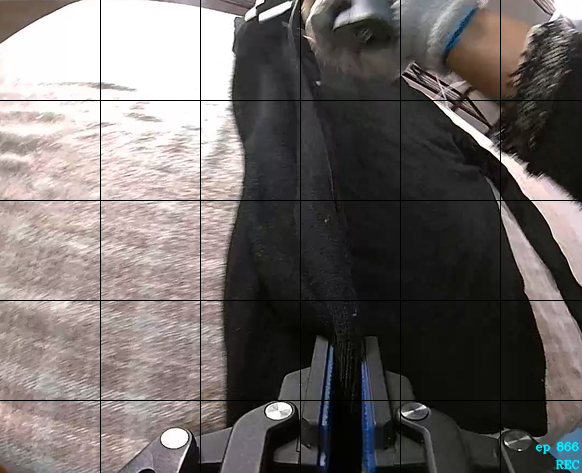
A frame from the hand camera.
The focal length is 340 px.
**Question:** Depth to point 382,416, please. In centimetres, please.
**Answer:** 7.3 cm

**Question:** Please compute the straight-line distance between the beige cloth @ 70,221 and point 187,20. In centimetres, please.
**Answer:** 41.8 cm

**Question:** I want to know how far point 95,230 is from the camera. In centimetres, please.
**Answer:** 17.2 cm

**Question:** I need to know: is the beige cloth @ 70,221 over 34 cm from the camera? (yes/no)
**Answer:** no

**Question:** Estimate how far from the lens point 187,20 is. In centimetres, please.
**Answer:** 43.1 cm

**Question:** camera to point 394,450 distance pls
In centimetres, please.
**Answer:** 6.5 cm

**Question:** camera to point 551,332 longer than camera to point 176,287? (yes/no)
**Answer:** yes

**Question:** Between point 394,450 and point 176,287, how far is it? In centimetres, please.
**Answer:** 14.0 cm

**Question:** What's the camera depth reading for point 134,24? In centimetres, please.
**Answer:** 37.6 cm

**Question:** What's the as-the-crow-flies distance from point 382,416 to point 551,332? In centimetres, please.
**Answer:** 37.5 cm

